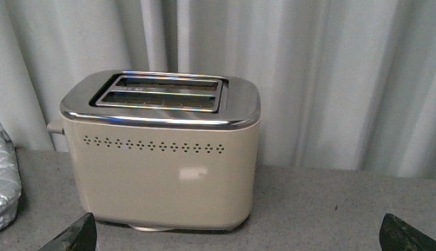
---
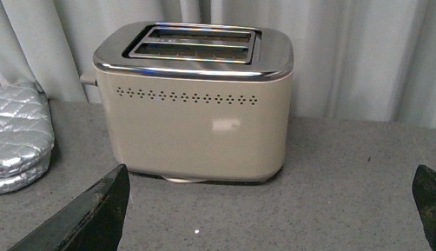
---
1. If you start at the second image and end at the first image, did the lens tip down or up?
up
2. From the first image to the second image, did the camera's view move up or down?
down
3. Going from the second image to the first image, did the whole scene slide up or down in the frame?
down
